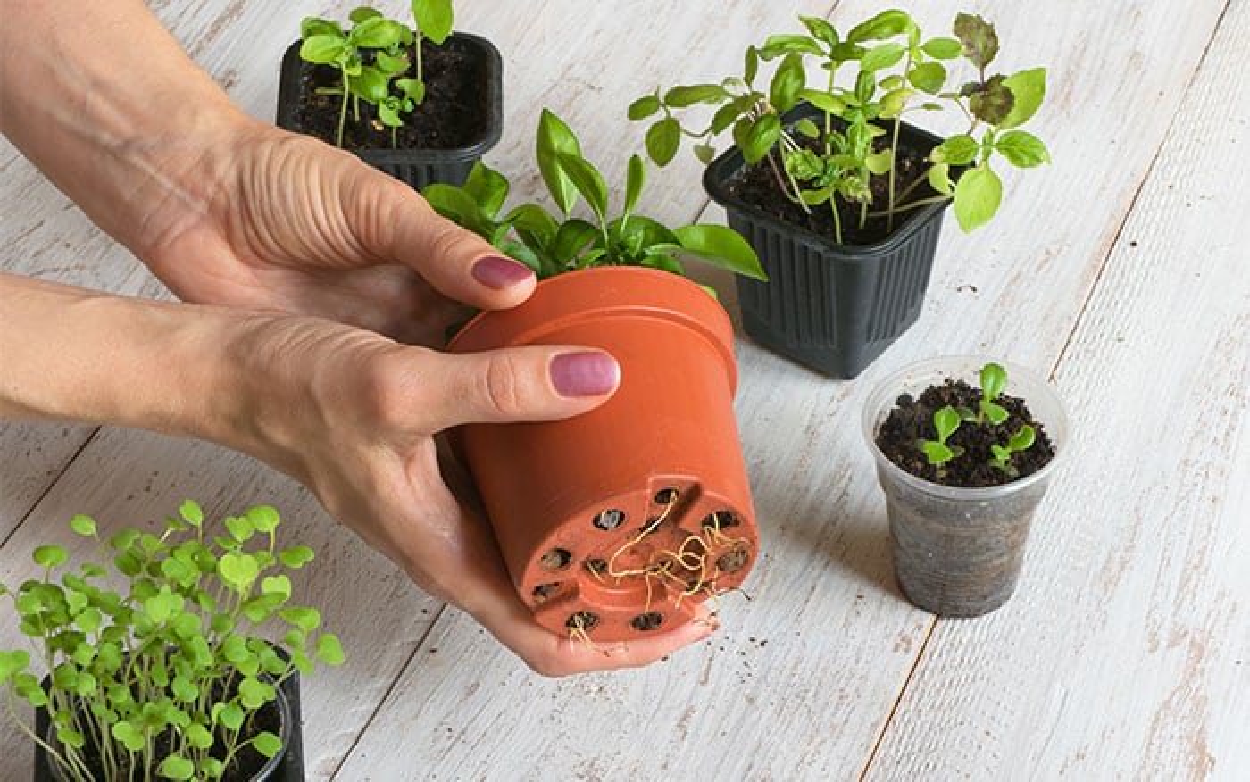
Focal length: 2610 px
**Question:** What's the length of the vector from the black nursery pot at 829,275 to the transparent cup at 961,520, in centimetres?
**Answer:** 10.8 cm.

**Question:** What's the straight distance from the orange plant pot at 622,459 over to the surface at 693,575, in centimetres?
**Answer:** 6.3 cm.

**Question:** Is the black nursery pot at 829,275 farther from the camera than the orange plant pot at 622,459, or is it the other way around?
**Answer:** The black nursery pot.

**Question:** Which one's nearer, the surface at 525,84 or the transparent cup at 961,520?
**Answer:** The transparent cup at 961,520.

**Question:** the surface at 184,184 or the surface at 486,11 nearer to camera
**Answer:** The surface at 184,184.

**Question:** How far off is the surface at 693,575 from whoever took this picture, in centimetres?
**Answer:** 77.4 cm.

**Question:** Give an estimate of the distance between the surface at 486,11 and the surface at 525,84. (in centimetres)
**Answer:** 5.0 cm.

